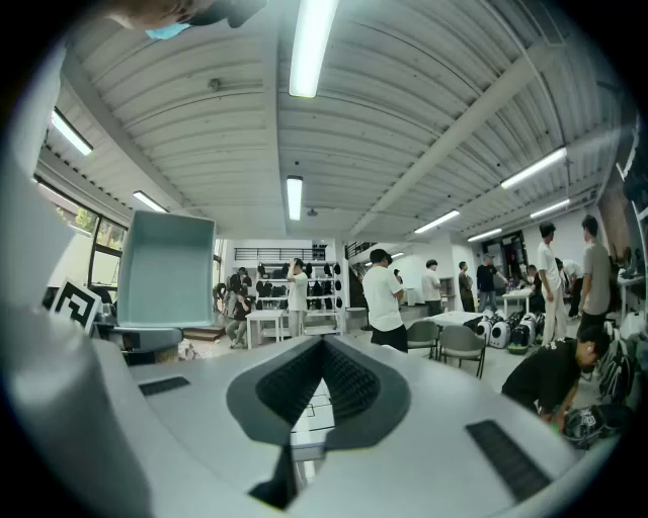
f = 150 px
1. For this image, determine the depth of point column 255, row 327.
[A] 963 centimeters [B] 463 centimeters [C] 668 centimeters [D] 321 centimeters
D
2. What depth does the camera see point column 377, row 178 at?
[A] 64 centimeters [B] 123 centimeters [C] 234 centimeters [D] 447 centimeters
C
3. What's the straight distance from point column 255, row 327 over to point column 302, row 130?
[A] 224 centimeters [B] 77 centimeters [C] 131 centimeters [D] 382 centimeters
D
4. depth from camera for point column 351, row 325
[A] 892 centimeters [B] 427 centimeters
B
